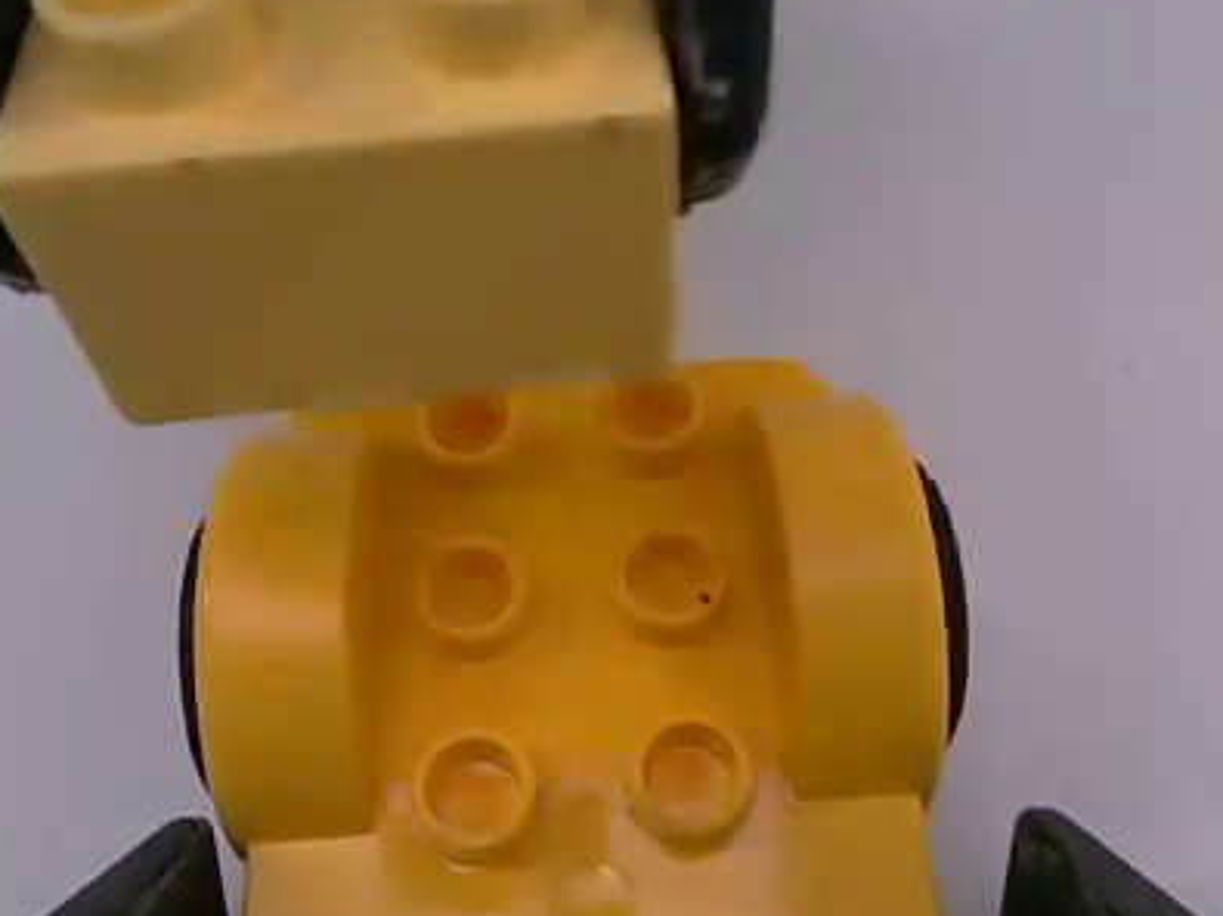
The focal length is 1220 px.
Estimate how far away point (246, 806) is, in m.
0.090
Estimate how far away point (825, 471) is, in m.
0.095
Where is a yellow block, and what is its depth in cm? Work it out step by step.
Position in the image: (339, 134)
Endpoints: (4, 107), (661, 47)
Apparent span = sqrt((661 - 4)**2 + (107 - 47)**2) = 660 px
Physical span ~ 3.3 cm
Distance from the camera = focal length * physical span / apparent span = 1220 * 3.3 / 660 = 6.1 cm
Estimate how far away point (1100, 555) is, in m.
0.129
